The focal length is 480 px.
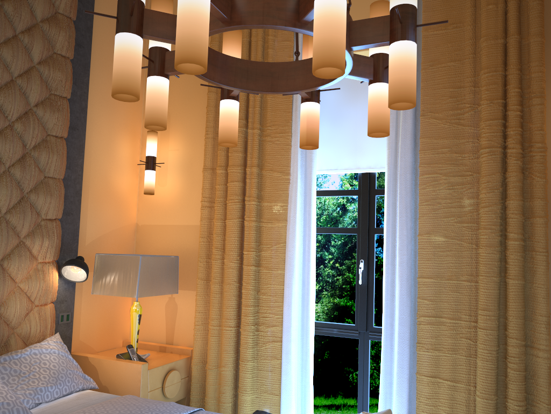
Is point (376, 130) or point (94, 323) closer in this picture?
point (376, 130)

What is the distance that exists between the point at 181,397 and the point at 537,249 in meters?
2.72

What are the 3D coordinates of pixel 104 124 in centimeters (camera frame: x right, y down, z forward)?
(-139, -76, 389)

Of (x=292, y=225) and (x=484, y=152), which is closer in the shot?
(x=484, y=152)

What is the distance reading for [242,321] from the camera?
11.5 ft

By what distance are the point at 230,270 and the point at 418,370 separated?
4.86 feet

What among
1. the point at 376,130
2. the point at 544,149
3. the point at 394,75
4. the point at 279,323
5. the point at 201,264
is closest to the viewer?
the point at 394,75

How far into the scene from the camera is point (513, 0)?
2.99 m

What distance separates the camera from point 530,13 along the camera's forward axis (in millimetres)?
2966

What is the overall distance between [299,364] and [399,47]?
255 cm

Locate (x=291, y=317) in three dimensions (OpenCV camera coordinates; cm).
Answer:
(12, 72, 342)

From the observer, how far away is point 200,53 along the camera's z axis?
1.24m

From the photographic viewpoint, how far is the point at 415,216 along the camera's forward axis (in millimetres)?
3249

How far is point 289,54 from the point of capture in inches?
143

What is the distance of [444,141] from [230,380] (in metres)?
2.26

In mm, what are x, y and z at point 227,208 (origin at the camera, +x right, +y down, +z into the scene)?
(-364, -62, 3649)

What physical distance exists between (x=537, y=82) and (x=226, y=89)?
6.52 ft

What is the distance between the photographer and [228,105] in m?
2.12

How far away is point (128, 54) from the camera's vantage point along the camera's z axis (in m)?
1.50

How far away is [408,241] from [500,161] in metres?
0.75

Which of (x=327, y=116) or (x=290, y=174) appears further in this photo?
(x=327, y=116)

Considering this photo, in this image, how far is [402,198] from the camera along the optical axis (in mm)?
3199

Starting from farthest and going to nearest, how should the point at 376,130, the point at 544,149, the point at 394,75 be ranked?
the point at 544,149, the point at 376,130, the point at 394,75
